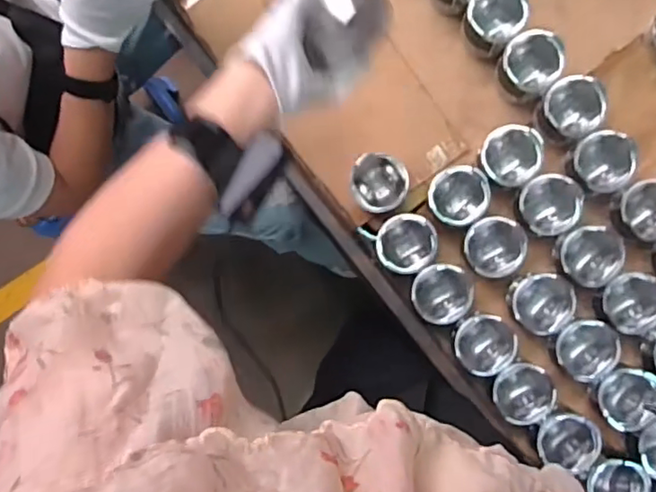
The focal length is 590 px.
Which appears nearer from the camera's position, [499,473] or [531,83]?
[499,473]

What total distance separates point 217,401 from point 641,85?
821 millimetres

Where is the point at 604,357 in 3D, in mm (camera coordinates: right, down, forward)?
(376, 152, 799)

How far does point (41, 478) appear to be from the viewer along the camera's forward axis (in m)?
0.230

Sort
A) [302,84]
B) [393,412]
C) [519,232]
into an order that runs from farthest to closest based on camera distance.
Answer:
[519,232] → [302,84] → [393,412]

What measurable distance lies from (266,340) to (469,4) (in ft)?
3.028

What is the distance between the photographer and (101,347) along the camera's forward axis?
32.3 cm

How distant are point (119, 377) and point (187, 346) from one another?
0.040 meters

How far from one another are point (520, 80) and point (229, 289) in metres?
0.810

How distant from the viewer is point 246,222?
17.87 inches

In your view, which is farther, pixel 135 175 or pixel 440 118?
pixel 440 118

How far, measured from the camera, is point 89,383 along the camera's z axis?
0.961 feet

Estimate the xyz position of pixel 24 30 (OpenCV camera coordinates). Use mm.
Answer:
(-390, -278, 754)

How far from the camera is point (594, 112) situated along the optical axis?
0.801 meters

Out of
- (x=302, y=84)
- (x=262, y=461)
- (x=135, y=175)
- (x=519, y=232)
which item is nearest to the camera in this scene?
(x=262, y=461)

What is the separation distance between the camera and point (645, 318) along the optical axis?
0.797 m

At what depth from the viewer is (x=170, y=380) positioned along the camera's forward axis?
1.027 feet

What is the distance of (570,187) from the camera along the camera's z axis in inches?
31.19

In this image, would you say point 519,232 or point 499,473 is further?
point 519,232

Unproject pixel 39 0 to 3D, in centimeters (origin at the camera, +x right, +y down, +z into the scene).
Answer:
(-42.6, -36.3, 86.7)

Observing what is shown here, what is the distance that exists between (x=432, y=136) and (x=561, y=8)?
0.270 m

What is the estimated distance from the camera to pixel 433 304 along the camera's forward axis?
0.855m

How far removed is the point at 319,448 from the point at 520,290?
60.0cm
